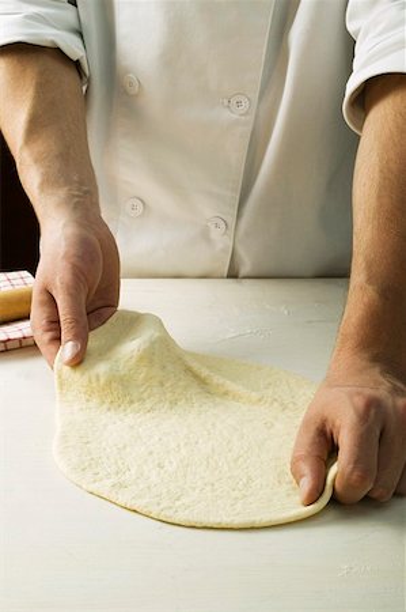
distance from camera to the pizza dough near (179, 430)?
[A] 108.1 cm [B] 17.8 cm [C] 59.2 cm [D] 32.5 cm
[A] 108.1 cm
